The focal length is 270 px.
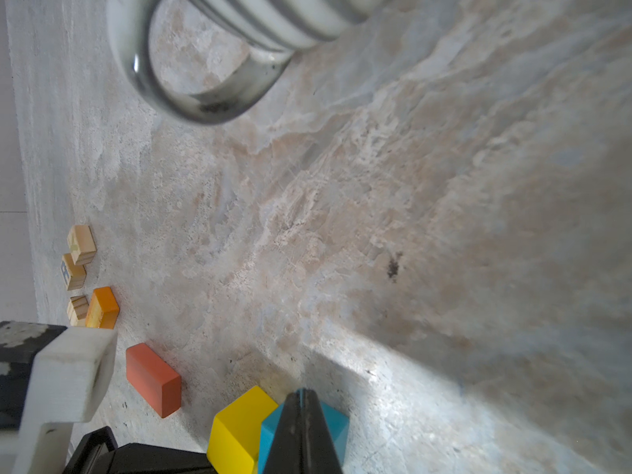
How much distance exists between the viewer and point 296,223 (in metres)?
0.129

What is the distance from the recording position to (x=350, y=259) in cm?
11.5

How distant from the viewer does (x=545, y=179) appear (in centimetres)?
8.2

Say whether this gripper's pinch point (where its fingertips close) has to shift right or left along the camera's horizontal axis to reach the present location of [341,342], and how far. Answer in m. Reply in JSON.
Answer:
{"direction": "right", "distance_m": 0.018}

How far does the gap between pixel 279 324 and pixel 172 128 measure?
140mm

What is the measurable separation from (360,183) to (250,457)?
12.4 cm

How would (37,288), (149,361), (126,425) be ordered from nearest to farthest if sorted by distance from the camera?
(149,361) → (126,425) → (37,288)

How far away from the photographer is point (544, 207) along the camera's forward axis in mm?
82

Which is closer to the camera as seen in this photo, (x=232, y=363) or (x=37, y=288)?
(x=232, y=363)

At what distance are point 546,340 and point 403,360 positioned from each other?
0.147 feet

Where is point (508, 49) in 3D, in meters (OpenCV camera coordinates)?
(0.055, -0.050, 0.085)

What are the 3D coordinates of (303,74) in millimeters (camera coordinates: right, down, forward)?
(-6, -66, 122)

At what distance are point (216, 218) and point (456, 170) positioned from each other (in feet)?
0.419

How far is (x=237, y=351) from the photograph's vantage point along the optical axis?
15.9 centimetres

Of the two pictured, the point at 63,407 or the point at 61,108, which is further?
the point at 61,108

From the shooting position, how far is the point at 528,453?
86mm

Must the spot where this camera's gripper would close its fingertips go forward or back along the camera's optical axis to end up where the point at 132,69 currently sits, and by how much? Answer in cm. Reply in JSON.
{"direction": "back", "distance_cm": 1.7}

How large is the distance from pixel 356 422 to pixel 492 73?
0.134 metres

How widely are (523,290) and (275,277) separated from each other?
10.1 centimetres

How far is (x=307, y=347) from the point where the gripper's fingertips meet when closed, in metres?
0.040

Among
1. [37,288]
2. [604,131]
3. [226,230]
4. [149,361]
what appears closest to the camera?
[604,131]

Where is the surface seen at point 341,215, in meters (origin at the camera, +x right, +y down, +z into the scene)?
(0.010, -0.008, 0.116)

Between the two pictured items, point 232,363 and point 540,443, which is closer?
point 540,443

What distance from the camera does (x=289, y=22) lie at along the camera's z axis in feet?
0.260

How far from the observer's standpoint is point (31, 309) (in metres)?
0.485

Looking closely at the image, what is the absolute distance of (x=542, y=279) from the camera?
3.26 inches

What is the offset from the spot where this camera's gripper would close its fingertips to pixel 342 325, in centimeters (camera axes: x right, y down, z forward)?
(1.8, -1.9, 2.9)
